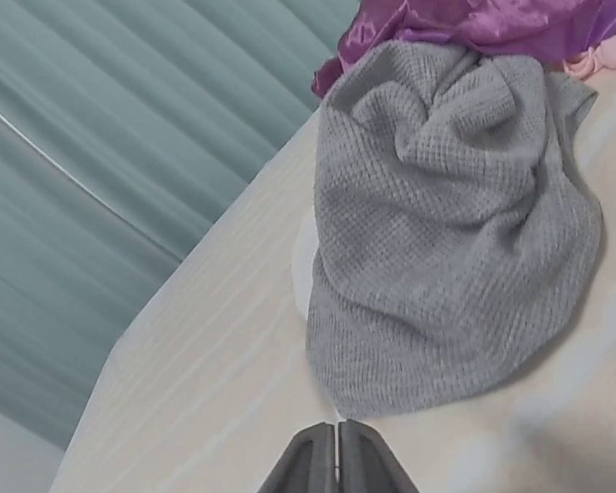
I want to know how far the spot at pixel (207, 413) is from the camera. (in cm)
34.4
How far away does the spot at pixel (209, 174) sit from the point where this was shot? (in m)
1.406
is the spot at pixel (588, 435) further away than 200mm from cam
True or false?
False.
